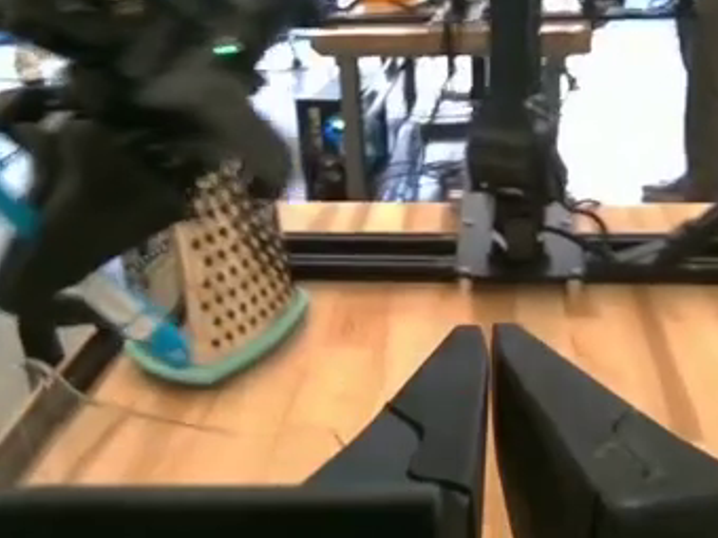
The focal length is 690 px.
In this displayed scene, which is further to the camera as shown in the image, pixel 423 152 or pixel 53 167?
pixel 423 152

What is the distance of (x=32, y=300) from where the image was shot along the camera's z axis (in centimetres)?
28.1

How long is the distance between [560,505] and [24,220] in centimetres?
25.4

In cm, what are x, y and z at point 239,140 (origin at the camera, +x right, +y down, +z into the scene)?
(-4.1, -4.5, 24.3)

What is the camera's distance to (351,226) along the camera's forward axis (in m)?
0.793

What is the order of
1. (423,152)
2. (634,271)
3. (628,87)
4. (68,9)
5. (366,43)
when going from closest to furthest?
(68,9)
(634,271)
(366,43)
(423,152)
(628,87)

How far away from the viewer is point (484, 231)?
71.4 centimetres

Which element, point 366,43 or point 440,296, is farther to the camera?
point 366,43

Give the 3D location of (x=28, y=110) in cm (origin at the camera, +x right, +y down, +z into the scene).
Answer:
(-14.7, -7.1, 31.7)

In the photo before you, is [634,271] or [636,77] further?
[636,77]

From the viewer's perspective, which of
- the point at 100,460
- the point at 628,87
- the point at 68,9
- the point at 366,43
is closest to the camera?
the point at 68,9

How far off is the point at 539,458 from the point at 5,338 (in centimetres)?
241.9

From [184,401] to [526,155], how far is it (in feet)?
1.167

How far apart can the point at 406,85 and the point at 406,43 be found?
1.148 meters

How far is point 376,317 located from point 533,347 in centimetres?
55.5

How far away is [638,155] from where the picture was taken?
8.940 feet

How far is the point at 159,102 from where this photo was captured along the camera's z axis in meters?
0.261

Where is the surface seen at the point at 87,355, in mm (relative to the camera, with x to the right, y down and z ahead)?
(-232, 74, 618)

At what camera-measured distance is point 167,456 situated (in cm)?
51.7

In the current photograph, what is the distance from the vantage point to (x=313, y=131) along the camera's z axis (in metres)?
2.466

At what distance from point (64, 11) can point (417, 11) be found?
5.757 ft

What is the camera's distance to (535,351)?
92mm

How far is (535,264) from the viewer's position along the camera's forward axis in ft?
2.161
